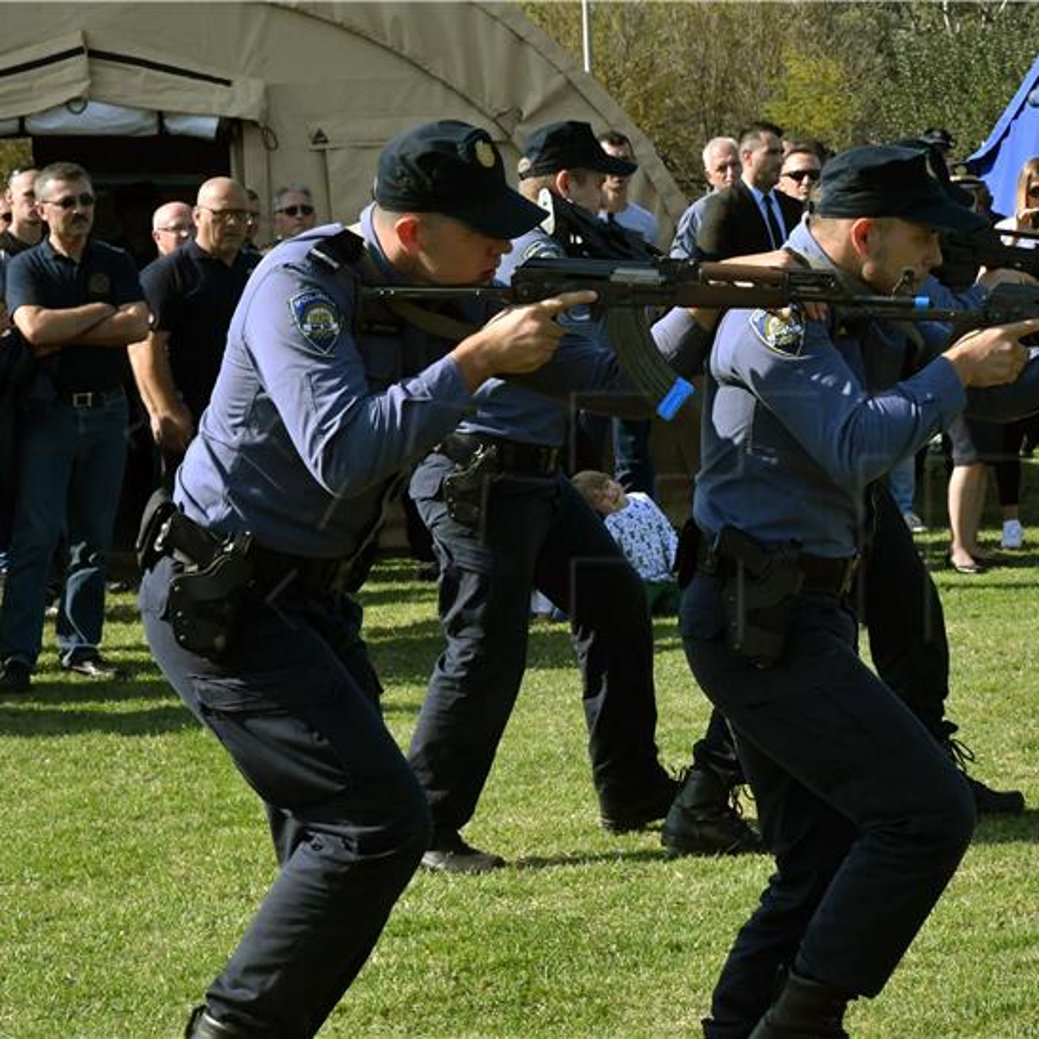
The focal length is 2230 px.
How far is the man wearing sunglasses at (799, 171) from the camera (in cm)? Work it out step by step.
Opposite edges: (811, 139), (788, 196)
Actual span ≈ 32.0 cm
Apparent span = √((811 − 788)² + (196 − 139)²) = 61 px
Distance = focal length × actual span / apparent span = 2230 × 32.0 / 61 = 1169.8 cm
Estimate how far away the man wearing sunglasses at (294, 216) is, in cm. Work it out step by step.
Opposite edges: (293, 185), (293, 237)
Actual span ≈ 30.8 cm
Apparent span = 237 − 185 = 52 px
Distance = focal length × actual span / apparent span = 2230 × 30.8 / 52 = 1320.8 cm
